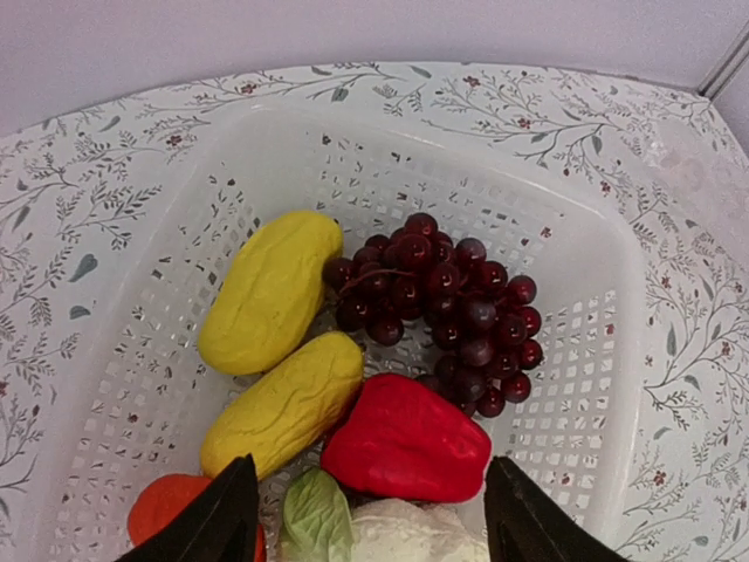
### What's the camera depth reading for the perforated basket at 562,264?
23.1 cm

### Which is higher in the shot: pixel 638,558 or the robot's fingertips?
the robot's fingertips

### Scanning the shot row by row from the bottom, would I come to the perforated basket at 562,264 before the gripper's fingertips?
no

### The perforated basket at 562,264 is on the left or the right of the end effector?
right

